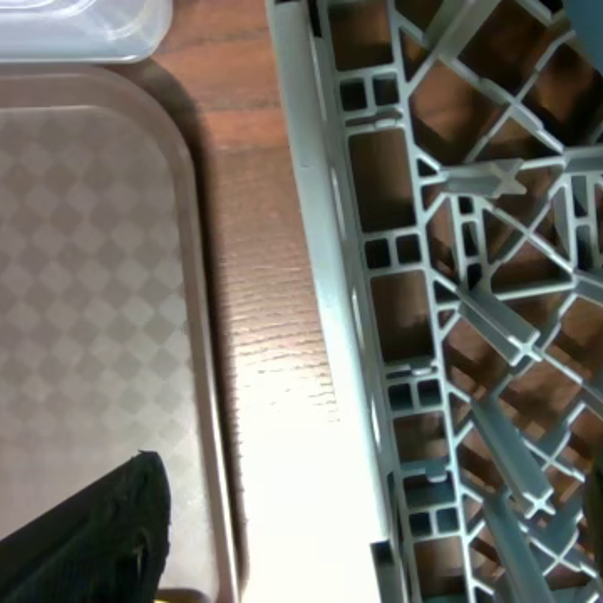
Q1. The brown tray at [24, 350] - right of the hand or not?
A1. no

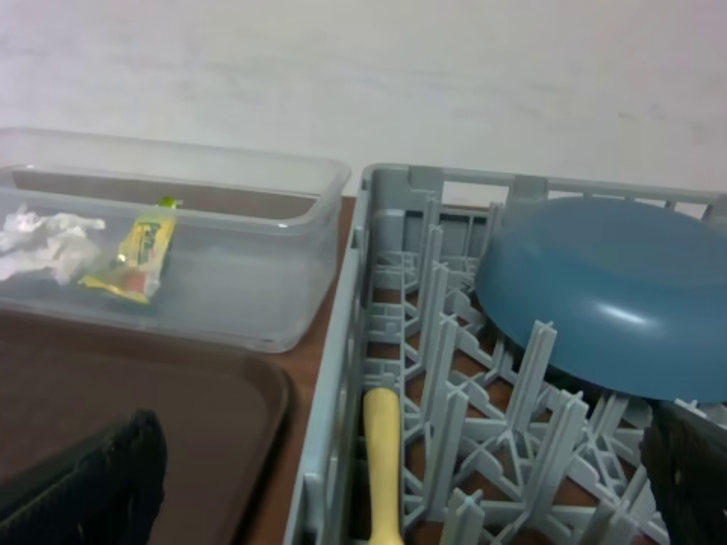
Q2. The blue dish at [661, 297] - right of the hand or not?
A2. yes

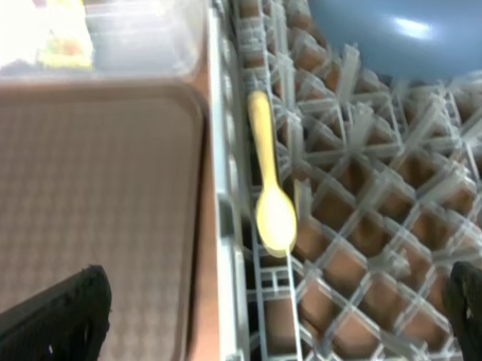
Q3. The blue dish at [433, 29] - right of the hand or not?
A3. yes

